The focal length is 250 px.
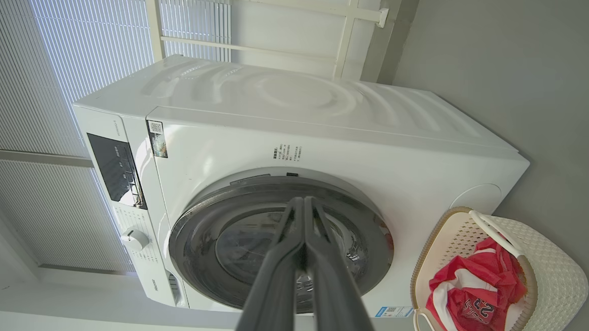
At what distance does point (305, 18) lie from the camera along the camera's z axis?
119.3 cm

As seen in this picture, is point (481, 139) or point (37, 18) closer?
point (481, 139)

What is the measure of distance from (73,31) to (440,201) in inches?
62.85

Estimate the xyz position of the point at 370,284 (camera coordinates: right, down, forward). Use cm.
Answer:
(17.7, 27.8, 55.8)

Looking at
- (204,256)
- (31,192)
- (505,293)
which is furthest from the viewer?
(31,192)

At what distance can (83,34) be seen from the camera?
1.146 meters

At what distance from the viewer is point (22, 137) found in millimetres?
1323

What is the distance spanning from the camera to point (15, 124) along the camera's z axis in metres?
1.297

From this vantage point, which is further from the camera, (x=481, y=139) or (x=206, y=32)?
(x=206, y=32)

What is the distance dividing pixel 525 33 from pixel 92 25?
1.571 meters

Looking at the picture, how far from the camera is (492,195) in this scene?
0.488 m

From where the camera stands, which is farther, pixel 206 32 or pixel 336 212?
pixel 206 32

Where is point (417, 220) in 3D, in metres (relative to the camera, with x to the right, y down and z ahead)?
(0.258, 0.117, 0.512)

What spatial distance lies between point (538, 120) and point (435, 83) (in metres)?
0.407

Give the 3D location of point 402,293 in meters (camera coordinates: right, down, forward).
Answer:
(0.290, 0.344, 0.636)

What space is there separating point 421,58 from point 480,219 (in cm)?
73.7

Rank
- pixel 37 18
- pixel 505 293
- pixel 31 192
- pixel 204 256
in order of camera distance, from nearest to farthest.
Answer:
pixel 505 293, pixel 204 256, pixel 37 18, pixel 31 192

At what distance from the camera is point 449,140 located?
0.499m

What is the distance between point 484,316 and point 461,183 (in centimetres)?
24.2

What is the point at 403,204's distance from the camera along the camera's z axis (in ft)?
1.607

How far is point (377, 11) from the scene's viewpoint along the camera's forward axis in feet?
3.851

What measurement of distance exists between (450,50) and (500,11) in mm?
185

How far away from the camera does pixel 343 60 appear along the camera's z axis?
126.0 centimetres
